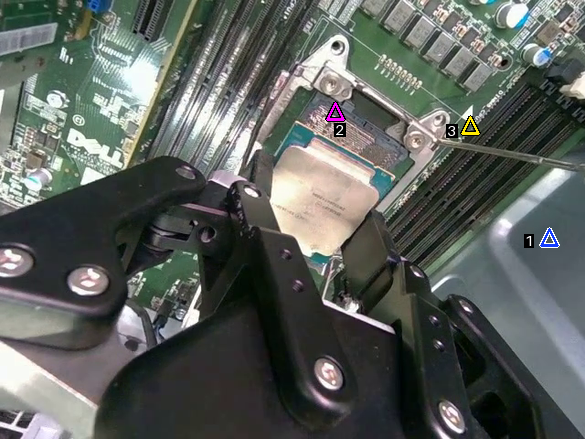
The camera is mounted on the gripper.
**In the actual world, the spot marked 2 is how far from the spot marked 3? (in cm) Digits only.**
6.3

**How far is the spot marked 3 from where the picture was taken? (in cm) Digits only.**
16.5

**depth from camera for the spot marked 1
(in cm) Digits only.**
16.6

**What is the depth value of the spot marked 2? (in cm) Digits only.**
15.8

